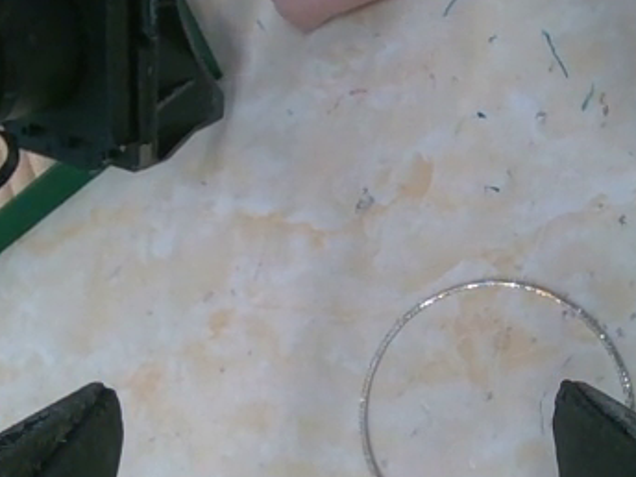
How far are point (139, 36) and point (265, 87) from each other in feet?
0.347

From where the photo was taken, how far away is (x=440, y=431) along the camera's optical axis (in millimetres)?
310

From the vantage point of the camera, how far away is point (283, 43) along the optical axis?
15.78 inches

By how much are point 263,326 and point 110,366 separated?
0.291ft

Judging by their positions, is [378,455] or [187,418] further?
[187,418]

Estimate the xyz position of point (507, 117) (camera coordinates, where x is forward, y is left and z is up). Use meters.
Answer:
(0.334, -0.079, 0.050)

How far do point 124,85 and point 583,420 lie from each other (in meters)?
0.220

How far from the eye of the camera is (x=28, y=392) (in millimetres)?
416

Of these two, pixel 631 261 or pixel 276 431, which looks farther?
pixel 276 431

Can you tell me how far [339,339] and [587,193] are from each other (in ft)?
0.388

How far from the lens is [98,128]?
0.298 meters

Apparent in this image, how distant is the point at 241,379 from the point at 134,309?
0.243 feet

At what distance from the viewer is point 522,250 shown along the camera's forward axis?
1.032ft

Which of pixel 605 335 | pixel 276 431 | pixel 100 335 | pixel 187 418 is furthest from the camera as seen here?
pixel 100 335

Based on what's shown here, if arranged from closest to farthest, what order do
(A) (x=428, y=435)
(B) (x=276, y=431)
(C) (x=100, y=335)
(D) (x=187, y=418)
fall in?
(A) (x=428, y=435)
(B) (x=276, y=431)
(D) (x=187, y=418)
(C) (x=100, y=335)

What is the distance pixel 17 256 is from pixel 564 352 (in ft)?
0.987

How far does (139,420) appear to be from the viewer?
37.9 centimetres

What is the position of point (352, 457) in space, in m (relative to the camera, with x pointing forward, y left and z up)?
(0.324, -0.014, -0.090)

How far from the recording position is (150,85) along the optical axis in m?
0.306

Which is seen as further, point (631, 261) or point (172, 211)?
point (172, 211)

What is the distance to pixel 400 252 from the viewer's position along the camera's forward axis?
0.340 m

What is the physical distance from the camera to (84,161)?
31.0cm

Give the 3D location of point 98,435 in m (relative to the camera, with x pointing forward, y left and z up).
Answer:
(0.134, 0.037, -0.033)
